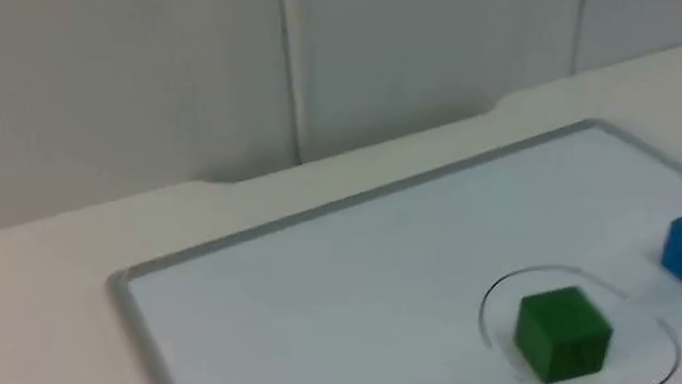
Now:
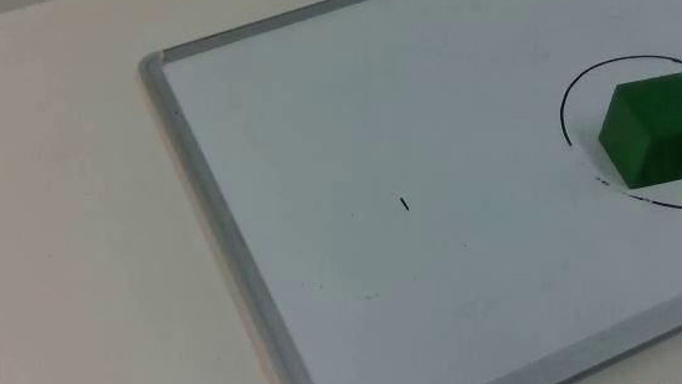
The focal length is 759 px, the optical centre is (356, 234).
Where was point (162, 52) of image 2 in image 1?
[127, 270]
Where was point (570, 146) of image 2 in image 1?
[490, 347]
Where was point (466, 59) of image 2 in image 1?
[397, 271]
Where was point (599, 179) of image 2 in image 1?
[516, 377]
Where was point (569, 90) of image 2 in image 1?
[486, 298]
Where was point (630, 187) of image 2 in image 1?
[544, 382]
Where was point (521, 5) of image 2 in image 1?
[442, 224]
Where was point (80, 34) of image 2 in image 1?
[52, 255]
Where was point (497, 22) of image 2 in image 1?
[423, 239]
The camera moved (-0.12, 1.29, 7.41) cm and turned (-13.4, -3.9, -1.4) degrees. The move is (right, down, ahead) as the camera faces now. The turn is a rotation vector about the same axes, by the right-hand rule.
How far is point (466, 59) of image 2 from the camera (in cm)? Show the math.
Same point in image 1: (397, 271)
Lens distortion: small
Corrected for the turn = (397, 271) rotated by (13.4, 3.9, 1.4) degrees = (452, 93)
Parallax in y = 93 - 59 = 34 px
Pixels from centre = 93 - 234 = -141 px
Depth = (focal length * move down - pixels from centre * move ahead) / parallax = (759 * 1.29 - (-141) * 7.41) / 34 = (979.11 - (-1044.81)) / 34 = 2023.92 / 34 = 59.5 cm
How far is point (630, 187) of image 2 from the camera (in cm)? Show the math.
Same point in image 1: (544, 382)
Lens distortion: small
Corrected for the turn = (544, 382) rotated by (13.4, 3.9, 1.4) degrees = (594, 209)
Parallax in x = 594 - 630 = -36 px
Pixels from centre = 594 - 356 = 238 px
Depth = (focal length * move right - pixels from centre * move ahead) / parallax = (759 * (-0.12) - 238 * 7.41) / (-36) = (-91.08 - 1763.58) / (-36) = -1854.66 / (-36) = 51.5 cm
